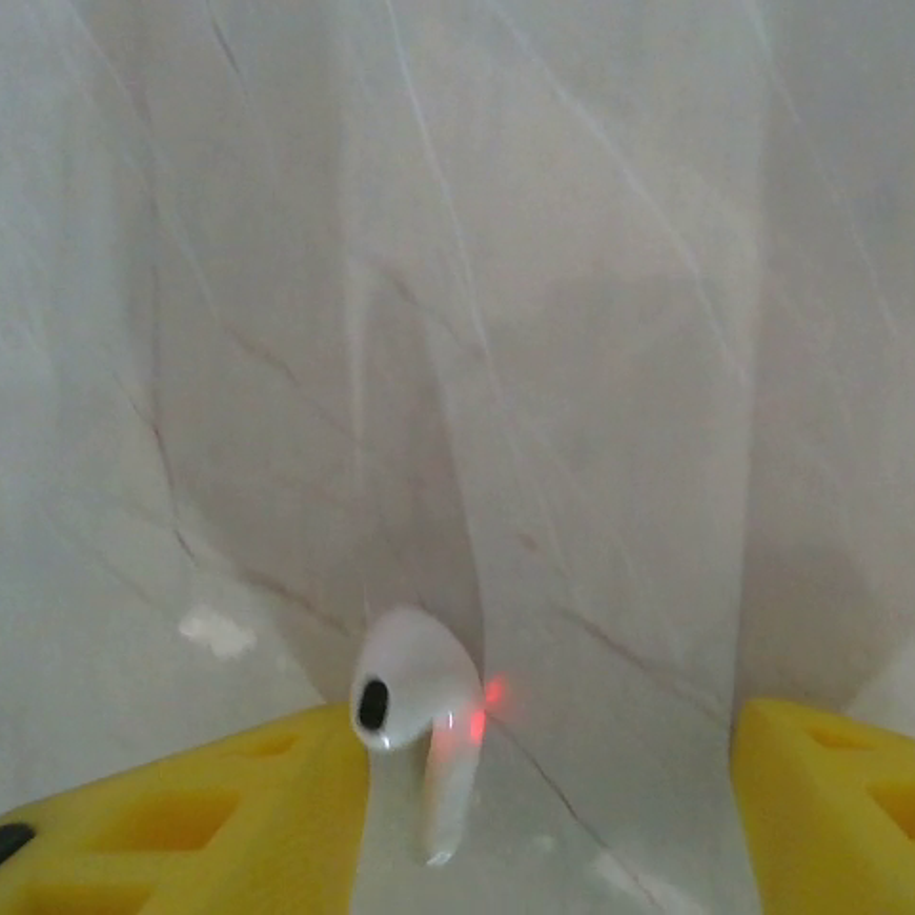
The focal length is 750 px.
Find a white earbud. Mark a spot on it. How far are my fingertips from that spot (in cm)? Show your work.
Where the fingertips would meet: at (550, 742), depth: about 9.3 cm
White earbud: at (418, 685), depth: about 8.7 cm
Forward = object depth - fingertip depth = 8.7 - 9.3 = -0.6 cm
Right of the fingertips: about -1.5 cm
Down from the fingertips: about -0.9 cm
Total distance = sqrt(forward^2 + right^2 + down^2) = sqrt((-0.6)^2 + (-1.5)^2 + (-0.9)^2) = 1.8 cm
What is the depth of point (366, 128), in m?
0.09
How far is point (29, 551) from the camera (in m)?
0.10
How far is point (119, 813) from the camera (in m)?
0.07
